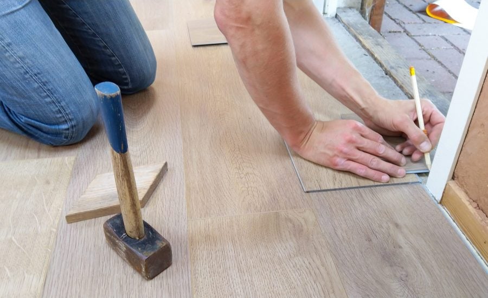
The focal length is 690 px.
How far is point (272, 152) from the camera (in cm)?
107.0
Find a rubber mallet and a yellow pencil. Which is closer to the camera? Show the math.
Rubber mallet: at (130, 216), depth ≈ 85.2 cm
Yellow pencil: at (418, 110), depth ≈ 102.5 cm
Comparison: 85.2 < 102.5
Answer: rubber mallet
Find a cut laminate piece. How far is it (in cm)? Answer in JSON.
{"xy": [334, 177], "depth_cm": 101.2}
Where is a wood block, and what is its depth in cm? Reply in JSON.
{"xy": [109, 196], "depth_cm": 96.7}
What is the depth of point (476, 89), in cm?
88.5
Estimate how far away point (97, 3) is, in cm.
116.0
